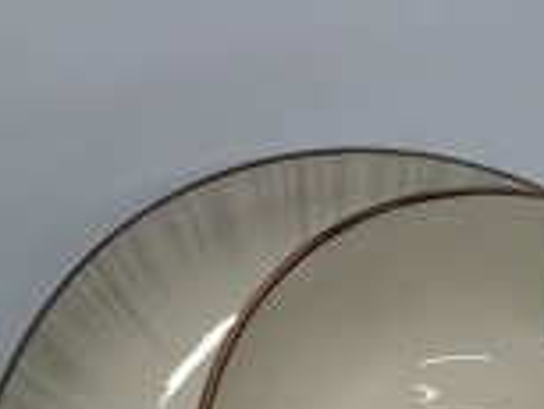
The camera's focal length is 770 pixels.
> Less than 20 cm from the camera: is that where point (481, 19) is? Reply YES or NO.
NO.
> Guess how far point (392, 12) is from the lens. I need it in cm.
28.3 cm.
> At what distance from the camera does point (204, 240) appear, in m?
0.197 m.
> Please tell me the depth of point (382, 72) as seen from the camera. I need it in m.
0.267 m.
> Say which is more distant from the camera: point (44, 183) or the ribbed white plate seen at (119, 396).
Point (44, 183).
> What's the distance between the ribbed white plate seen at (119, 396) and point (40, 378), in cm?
2.1 cm.
